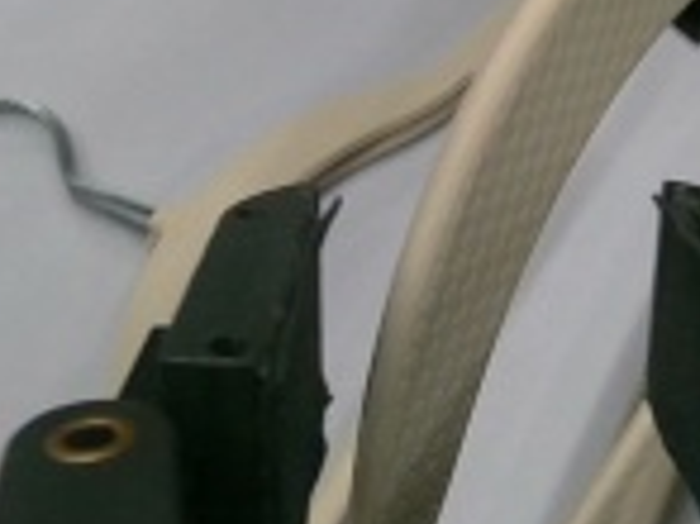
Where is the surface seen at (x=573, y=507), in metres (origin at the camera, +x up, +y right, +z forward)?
(-0.049, 0.045, 0.210)

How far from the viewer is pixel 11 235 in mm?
260

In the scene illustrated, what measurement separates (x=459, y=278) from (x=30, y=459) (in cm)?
4.9

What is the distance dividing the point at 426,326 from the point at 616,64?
46 millimetres

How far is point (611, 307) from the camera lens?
9.11 inches

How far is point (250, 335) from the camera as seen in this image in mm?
79

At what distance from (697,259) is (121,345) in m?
0.171

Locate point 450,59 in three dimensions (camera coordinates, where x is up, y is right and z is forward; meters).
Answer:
(0.054, 0.027, 0.272)

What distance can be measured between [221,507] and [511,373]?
15.4 centimetres

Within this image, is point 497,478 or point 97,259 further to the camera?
point 97,259

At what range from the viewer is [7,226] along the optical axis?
0.861 feet

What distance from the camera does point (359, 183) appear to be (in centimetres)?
25.7

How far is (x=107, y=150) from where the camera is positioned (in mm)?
272

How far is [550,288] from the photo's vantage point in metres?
0.236

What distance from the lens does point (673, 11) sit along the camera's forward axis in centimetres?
12.9

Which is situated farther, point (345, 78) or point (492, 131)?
point (345, 78)

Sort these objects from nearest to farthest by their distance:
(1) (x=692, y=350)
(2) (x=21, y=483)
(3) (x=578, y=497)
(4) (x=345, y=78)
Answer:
(2) (x=21, y=483) → (1) (x=692, y=350) → (3) (x=578, y=497) → (4) (x=345, y=78)

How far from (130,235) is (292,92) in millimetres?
58

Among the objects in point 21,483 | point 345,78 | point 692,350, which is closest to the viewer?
point 21,483

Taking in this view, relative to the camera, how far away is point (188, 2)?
29.7cm

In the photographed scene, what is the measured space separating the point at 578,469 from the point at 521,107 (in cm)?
12.1

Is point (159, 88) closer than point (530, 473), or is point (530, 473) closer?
point (530, 473)

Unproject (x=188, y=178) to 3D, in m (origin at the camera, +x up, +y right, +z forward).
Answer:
(0.021, -0.041, 0.264)
